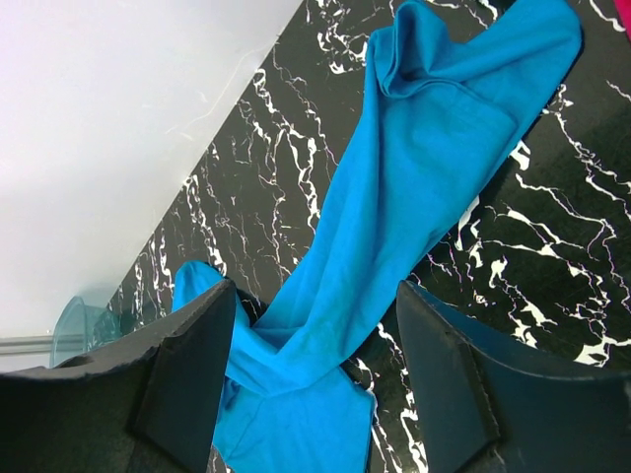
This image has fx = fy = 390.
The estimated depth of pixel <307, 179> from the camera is forty-three centimetres.
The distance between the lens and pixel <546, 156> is twenty-six centimetres.
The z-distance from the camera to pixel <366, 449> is thirty-three centimetres.
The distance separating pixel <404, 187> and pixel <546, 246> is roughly eleven centimetres.
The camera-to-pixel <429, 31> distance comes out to twenty-eight centimetres.
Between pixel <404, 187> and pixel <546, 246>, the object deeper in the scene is pixel <404, 187>.
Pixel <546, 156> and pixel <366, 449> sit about twenty-seven centimetres from each other.
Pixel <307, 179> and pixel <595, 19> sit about twenty-eight centimetres from each other.
